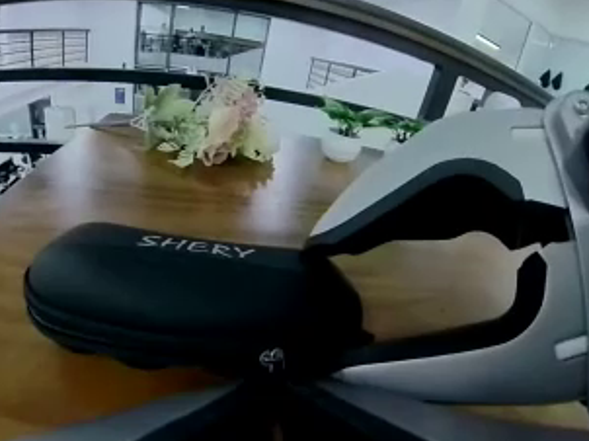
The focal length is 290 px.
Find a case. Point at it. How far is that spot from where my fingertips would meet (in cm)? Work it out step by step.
Where the fingertips would meet: pixel (291, 369), depth ≈ 11.0 cm
Case: pixel (139, 297), depth ≈ 10.6 cm
Ahead = object depth − fingertip depth = 10.6 − 11.0 = -0.4 cm
Right of the fingertips ≈ -5.8 cm
Down from the fingertips ≈ -2.9 cm
Total distance = √(ahead² + right² + down²) = √((-0.4)² + (-5.8)² + (-2.9)²) = 6.5 cm
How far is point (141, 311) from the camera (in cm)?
10.5
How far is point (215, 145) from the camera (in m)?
0.317
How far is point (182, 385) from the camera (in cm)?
13.5
